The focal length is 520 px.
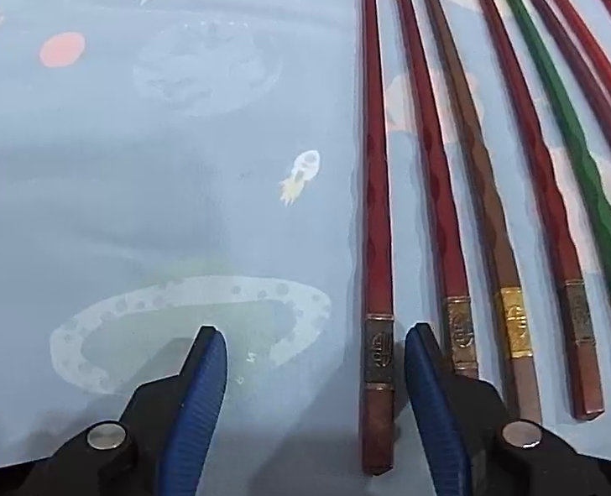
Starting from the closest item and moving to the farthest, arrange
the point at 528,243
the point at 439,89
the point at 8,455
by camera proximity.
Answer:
the point at 8,455 → the point at 528,243 → the point at 439,89

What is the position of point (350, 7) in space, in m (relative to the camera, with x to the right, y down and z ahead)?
(0.018, -0.097, 0.193)

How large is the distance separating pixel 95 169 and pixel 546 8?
0.654 ft

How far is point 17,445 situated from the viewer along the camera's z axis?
0.368ft

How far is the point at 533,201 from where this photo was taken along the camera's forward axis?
15.2cm

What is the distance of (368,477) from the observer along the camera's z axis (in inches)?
4.50

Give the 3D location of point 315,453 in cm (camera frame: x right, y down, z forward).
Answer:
(0.2, 4.9, 11.7)

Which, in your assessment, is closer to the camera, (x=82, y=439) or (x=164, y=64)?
(x=82, y=439)

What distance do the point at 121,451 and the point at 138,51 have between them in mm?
151

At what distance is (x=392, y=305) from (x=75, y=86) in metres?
0.134

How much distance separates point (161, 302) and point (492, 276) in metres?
0.091

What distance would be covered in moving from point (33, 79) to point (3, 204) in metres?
0.057

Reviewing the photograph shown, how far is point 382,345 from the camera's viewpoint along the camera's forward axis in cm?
12.9

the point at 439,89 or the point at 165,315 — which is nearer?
the point at 165,315

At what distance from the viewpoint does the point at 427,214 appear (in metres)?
0.149

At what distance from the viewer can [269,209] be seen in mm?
148

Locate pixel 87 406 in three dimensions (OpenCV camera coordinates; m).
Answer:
(-0.055, 0.041, 0.119)

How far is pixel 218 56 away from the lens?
177 millimetres

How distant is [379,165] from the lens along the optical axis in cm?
15.4

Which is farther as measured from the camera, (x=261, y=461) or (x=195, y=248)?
(x=195, y=248)

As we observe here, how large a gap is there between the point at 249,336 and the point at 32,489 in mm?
70

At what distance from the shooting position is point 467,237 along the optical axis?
14.6 cm

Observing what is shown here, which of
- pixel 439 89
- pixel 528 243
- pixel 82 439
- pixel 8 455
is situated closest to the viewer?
pixel 82 439
